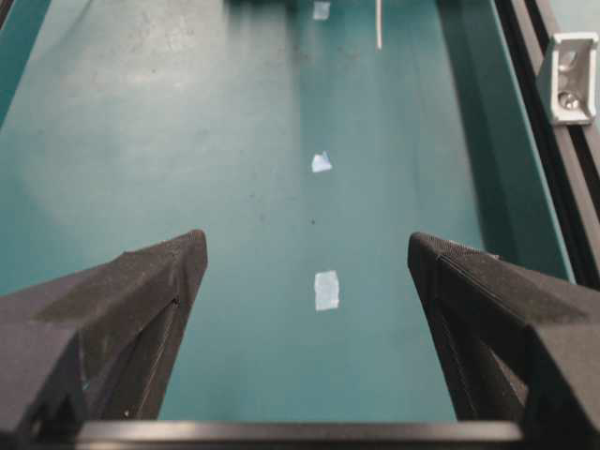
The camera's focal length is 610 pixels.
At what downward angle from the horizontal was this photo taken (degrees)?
55
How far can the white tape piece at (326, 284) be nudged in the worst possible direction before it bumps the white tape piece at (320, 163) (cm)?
5.8
